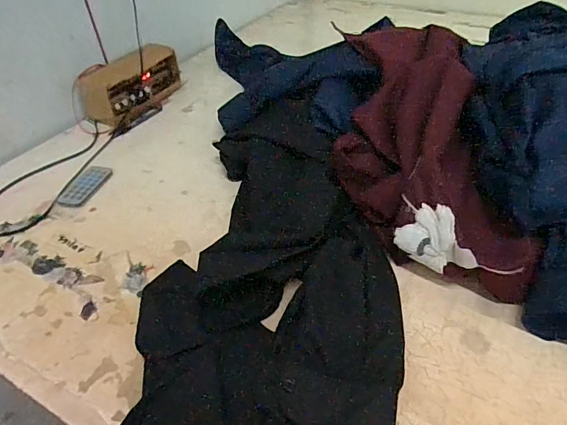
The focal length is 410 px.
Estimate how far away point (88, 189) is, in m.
0.597
